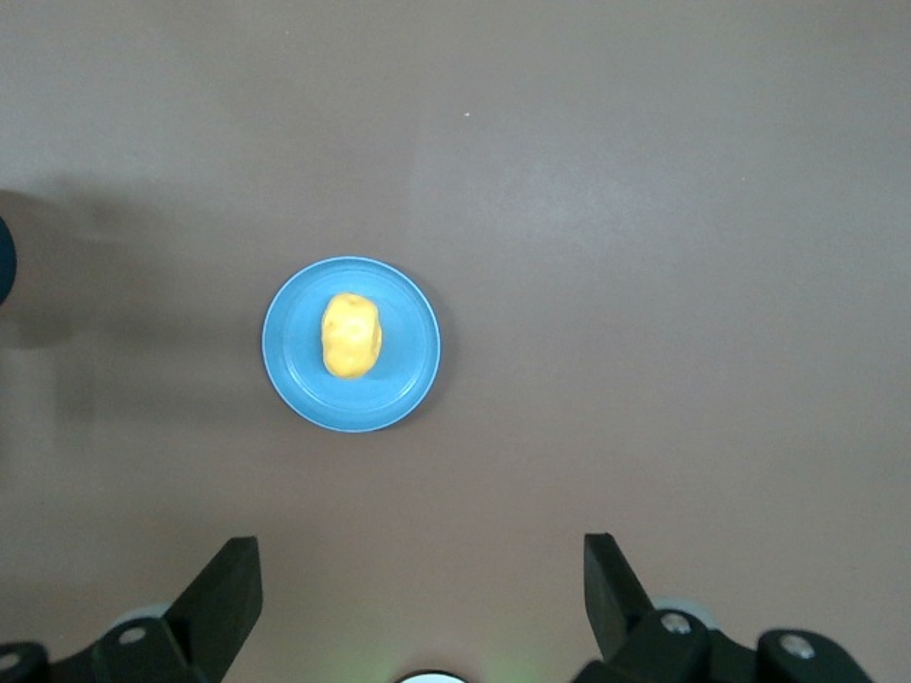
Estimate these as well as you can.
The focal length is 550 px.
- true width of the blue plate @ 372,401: 19.8cm
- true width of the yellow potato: 6.1cm
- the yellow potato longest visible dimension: 9.1cm
